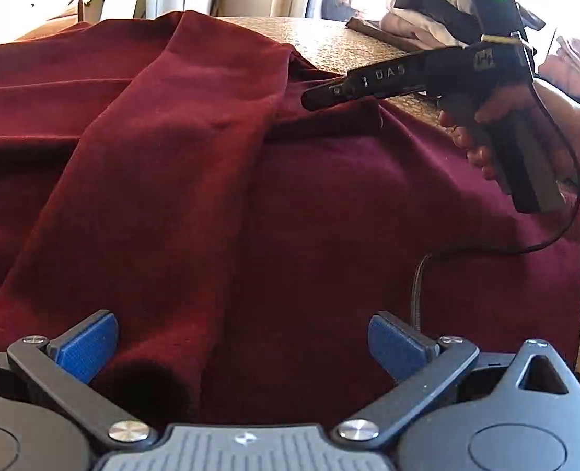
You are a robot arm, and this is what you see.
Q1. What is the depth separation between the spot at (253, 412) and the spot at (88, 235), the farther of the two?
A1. 2.7 centimeters

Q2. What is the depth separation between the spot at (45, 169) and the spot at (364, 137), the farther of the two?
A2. 11.7 centimeters

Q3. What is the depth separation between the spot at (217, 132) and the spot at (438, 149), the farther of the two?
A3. 8.4 centimeters

